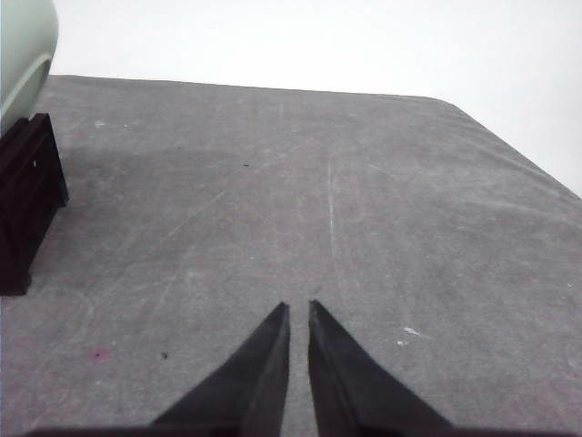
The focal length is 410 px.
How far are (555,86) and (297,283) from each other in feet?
2.294

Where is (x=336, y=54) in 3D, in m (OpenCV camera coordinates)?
(0.061, -0.267, 0.674)

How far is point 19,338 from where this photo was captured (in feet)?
0.779

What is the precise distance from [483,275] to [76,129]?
0.451 m

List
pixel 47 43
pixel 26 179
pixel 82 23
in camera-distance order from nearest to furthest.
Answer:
pixel 47 43
pixel 26 179
pixel 82 23

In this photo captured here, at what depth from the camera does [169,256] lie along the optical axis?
1.019ft

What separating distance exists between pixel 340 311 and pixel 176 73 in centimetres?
52.7

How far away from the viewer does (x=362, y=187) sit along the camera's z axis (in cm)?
43.6

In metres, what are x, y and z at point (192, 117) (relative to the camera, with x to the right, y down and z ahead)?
(-0.141, -0.132, 0.545)

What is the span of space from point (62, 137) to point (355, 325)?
0.385m

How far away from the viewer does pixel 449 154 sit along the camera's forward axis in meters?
0.538

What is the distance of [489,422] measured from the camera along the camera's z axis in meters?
0.225

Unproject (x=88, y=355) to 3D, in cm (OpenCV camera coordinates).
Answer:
(-11.9, 7.8, 23.3)

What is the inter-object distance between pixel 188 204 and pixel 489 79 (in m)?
0.605

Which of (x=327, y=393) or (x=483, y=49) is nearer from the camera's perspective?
(x=327, y=393)

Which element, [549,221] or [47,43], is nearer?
[47,43]

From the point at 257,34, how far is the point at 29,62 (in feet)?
1.529

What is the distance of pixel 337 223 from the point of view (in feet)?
1.223

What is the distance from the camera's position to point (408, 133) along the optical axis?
0.585 m

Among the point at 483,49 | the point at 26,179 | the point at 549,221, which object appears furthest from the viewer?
the point at 483,49

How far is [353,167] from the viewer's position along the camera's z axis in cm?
47.4

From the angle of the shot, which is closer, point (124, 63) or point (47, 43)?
point (47, 43)

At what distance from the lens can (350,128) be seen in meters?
0.577
